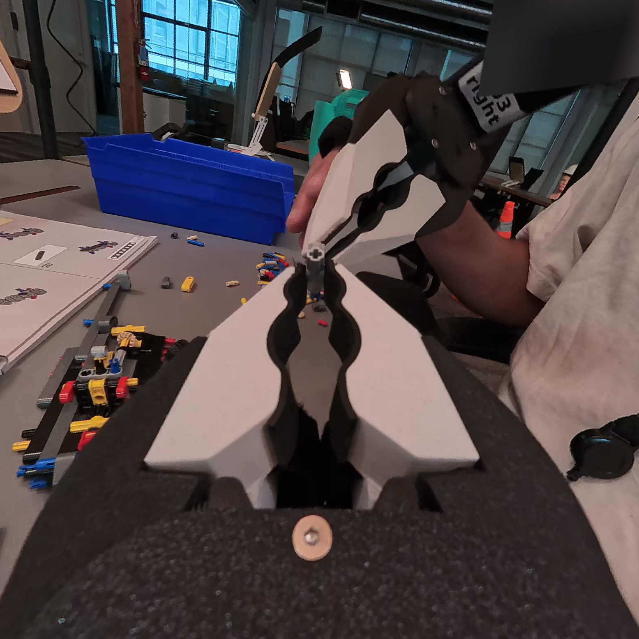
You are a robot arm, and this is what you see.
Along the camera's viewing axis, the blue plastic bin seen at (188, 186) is 0.475m out.
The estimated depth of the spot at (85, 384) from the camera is 0.198m.
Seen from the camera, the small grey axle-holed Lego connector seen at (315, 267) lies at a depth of 0.136m.
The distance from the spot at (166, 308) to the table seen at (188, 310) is 0.020m.
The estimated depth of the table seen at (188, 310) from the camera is 0.328m.
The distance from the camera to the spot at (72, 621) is 0.043m.
